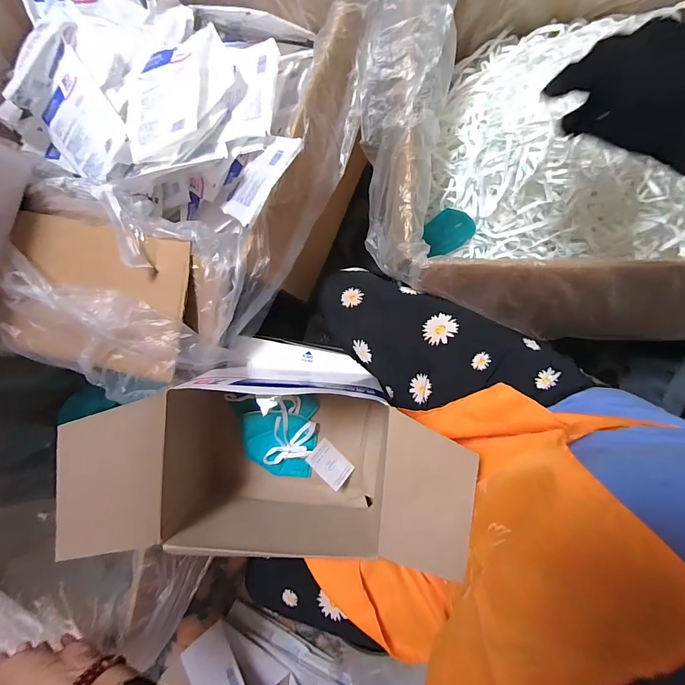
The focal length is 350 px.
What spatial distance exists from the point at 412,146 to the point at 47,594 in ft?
2.77

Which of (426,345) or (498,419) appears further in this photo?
(426,345)

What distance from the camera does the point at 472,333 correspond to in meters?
0.46

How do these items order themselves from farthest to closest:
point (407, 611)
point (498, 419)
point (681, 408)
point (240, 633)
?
point (240, 633) > point (681, 408) > point (407, 611) > point (498, 419)

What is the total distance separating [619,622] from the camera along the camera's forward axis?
0.17m

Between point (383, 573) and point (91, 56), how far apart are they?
2.796 feet

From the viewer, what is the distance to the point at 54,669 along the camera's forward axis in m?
0.36

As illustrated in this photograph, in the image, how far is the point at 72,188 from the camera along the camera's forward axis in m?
0.51

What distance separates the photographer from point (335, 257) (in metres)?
0.99

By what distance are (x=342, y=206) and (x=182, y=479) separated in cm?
50.0

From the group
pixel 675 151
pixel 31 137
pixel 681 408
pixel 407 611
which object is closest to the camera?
pixel 675 151

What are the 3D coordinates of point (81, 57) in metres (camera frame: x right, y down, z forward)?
(-0.387, -0.422, 0.523)

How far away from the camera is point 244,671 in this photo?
0.97 metres

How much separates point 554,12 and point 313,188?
447 mm

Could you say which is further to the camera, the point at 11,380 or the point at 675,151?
the point at 11,380

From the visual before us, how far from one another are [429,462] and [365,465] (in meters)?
0.19

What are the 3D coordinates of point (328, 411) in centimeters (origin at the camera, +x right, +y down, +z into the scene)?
(-2.3, 11.2, 57.2)

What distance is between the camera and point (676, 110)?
0.26 m

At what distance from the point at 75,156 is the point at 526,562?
763mm

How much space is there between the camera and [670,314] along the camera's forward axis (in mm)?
501

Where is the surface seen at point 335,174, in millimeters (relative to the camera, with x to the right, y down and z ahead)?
(-10, -255, 537)

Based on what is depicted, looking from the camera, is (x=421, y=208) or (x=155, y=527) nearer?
(x=155, y=527)

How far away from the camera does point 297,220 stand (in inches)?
20.63
